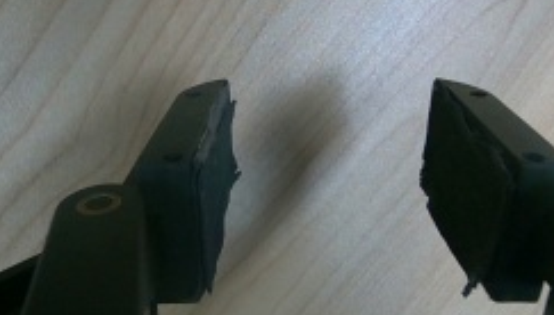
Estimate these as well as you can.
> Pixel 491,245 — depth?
3 inches
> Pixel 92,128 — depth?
5 inches
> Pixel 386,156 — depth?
5 inches
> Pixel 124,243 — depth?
3 inches
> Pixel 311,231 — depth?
5 inches
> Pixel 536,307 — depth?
6 inches
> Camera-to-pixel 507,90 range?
5 inches
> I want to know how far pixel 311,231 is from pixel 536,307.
3 inches
